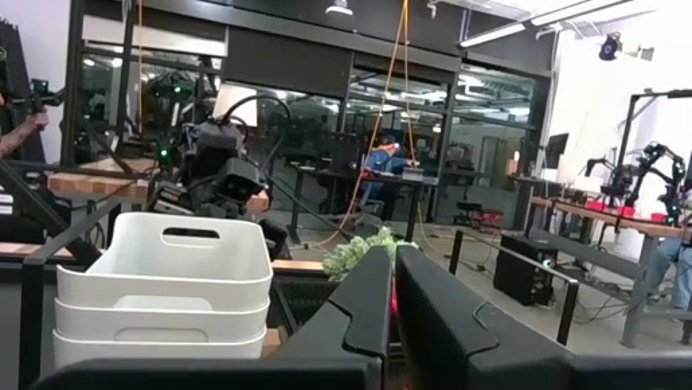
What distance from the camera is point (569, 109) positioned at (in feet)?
13.864

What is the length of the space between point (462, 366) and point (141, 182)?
5.383 ft

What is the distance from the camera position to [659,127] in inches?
144.12

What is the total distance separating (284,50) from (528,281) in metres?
2.868

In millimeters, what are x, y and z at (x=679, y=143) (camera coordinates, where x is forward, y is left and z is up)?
(3651, -2872, 446)

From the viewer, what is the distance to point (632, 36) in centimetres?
400.1

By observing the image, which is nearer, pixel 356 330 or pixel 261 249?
pixel 356 330

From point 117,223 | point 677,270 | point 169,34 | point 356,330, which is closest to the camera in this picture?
point 356,330

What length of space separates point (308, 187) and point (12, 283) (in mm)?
3510

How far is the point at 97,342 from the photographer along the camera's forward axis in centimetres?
28.4

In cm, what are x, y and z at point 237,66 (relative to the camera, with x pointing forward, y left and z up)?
(396.3, 96.3, 113.9)

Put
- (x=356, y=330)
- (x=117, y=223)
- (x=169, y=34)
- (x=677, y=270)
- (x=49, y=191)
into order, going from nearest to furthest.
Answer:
(x=356, y=330), (x=117, y=223), (x=49, y=191), (x=677, y=270), (x=169, y=34)

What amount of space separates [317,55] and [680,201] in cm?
310.0

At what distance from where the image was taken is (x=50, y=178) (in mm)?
1378

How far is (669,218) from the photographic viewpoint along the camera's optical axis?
269.8cm

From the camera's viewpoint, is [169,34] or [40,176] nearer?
[40,176]

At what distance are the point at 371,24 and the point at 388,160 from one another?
1314mm

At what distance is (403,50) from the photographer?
14.230 feet

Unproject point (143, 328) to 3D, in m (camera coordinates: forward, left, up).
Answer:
(0.290, 0.132, -0.087)

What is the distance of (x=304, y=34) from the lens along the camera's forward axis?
13.326ft

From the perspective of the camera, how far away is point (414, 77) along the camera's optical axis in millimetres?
4409

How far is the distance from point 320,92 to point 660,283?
10.226 feet

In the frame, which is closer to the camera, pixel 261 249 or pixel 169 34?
pixel 261 249
